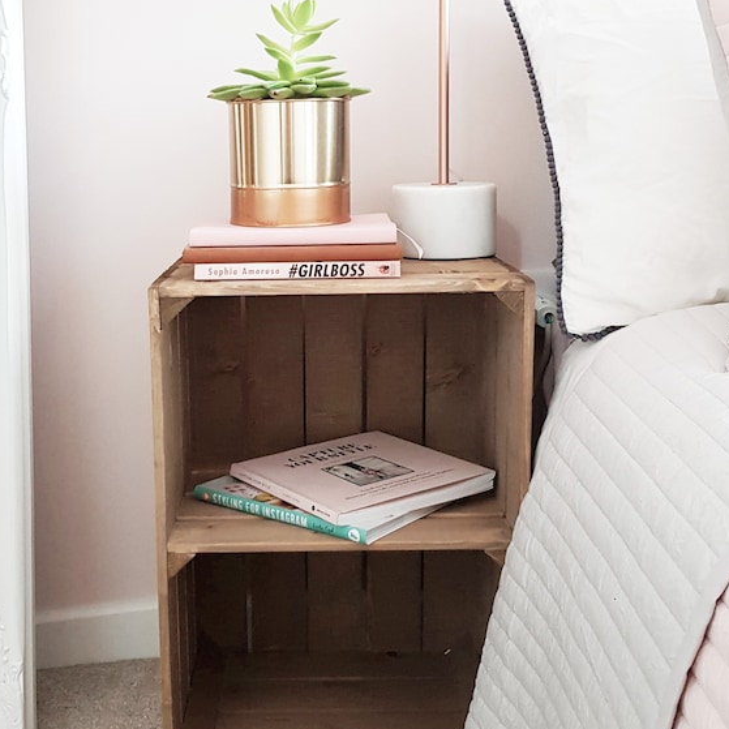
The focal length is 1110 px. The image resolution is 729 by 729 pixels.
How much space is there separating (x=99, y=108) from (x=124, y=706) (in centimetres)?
81

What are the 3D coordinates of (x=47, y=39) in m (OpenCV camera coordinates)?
(-0.43, -0.44, 1.48)

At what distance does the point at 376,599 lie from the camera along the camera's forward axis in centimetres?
165

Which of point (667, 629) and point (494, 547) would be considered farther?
point (494, 547)

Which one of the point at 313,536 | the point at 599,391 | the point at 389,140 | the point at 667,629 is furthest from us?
the point at 389,140

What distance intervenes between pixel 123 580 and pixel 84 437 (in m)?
0.22

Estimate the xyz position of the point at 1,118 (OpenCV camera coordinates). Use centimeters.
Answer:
(-43, -29, 130)

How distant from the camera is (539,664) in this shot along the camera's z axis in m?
1.08

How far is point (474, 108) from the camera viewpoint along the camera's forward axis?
5.19 ft

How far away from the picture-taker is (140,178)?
1529 millimetres

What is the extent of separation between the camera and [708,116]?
1207 mm

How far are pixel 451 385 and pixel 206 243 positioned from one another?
0.50 metres

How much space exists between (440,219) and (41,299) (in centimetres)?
59

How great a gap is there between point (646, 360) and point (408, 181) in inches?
24.2

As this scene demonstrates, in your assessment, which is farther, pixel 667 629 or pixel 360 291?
pixel 360 291

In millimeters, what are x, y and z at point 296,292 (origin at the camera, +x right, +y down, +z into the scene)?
(-73, -78, 1195)

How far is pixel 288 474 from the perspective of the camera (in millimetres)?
1420

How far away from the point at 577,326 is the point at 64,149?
29.3 inches

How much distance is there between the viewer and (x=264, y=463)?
1461 mm

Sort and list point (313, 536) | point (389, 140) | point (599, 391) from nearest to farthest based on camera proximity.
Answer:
point (599, 391) → point (313, 536) → point (389, 140)

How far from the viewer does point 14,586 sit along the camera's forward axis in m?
1.38

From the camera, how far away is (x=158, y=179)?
5.03ft

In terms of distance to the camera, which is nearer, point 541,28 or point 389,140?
point 541,28
